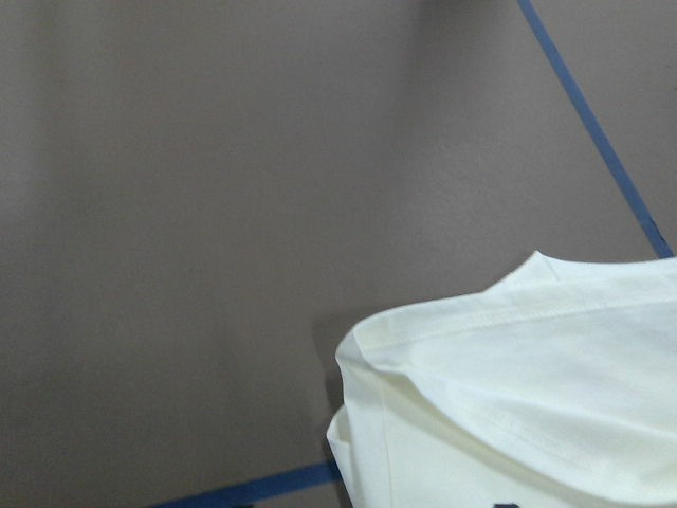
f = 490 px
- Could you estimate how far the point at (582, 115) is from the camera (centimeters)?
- 33.0 centimeters
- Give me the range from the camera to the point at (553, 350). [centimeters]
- 26.0 centimeters
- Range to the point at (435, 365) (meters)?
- 0.255 meters
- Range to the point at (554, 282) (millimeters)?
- 279 millimeters
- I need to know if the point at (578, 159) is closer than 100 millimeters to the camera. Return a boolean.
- False
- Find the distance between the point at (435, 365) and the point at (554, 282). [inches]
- 3.4 inches
